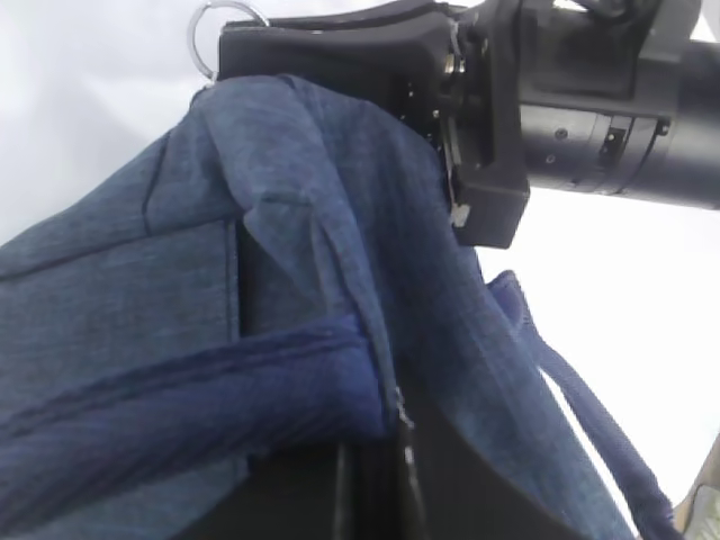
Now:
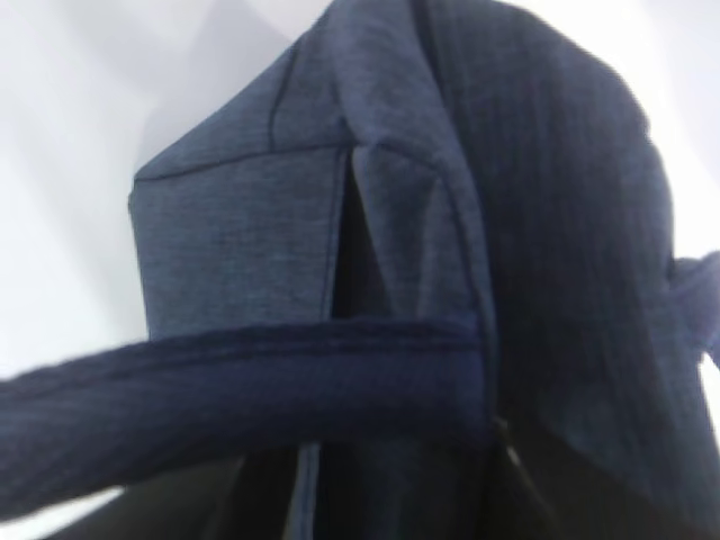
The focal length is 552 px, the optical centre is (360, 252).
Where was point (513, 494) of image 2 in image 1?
on the gripper
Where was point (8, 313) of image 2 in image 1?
out of view
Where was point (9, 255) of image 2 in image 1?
out of view
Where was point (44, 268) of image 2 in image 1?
out of view
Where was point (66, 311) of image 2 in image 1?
out of view
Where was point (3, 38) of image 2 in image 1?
out of view
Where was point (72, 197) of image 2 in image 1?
out of view
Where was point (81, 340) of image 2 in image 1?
out of view
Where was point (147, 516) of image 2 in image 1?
on the gripper
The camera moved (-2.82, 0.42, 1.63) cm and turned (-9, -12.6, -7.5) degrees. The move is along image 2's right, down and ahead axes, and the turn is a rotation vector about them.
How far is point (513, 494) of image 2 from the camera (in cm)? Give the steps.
Same point in image 1: it moves with the camera, so can't triangulate
Estimated depth ≈ 7.2 cm
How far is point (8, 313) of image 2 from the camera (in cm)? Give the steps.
Same point in image 1: out of view, so can't triangulate
Estimated depth ≈ 18.6 cm
